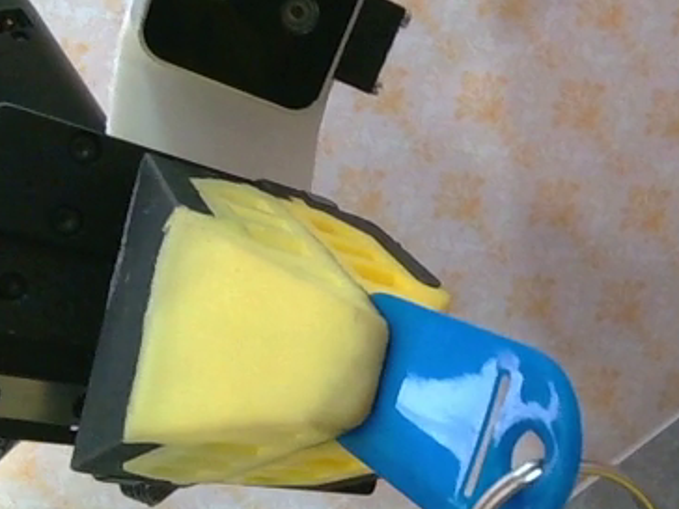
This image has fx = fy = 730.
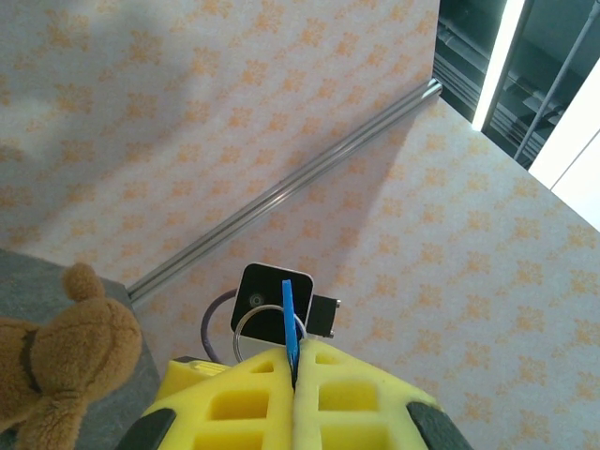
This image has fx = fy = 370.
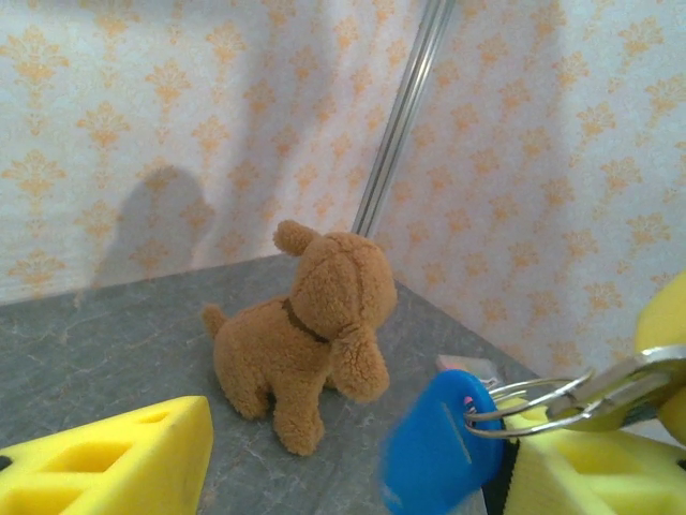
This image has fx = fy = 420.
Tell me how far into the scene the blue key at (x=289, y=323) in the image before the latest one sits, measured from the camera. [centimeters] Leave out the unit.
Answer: 9.4
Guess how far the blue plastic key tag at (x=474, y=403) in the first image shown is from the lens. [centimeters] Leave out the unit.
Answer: 7.9
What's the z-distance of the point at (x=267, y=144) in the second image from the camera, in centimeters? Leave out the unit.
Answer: 80.5
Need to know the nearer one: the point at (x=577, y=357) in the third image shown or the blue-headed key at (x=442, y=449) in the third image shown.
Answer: blue-headed key at (x=442, y=449) in the third image shown
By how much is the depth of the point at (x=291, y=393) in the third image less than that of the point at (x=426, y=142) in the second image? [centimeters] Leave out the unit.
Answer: 47.1
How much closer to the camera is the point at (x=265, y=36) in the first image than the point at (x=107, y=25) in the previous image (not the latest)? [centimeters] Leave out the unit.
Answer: 30.2
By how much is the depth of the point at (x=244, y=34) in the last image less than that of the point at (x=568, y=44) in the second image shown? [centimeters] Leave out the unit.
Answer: 192.9
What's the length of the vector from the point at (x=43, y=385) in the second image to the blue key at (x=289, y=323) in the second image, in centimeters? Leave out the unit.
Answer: 41.2
